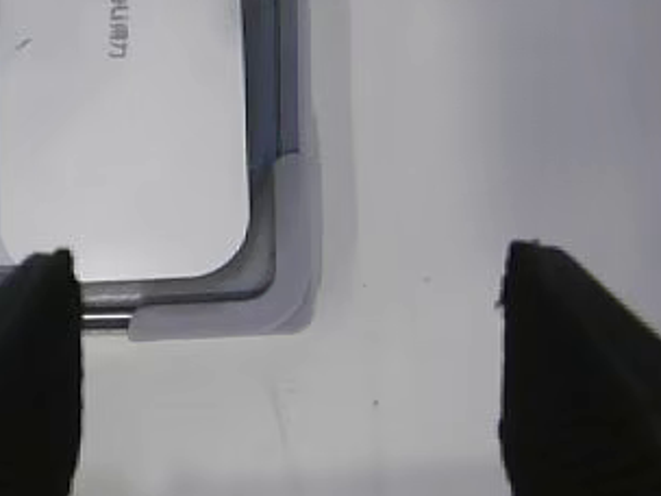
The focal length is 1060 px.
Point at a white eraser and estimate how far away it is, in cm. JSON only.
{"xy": [122, 38], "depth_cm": 26.8}
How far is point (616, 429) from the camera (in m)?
0.088
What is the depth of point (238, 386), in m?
0.292
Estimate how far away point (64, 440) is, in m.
0.110
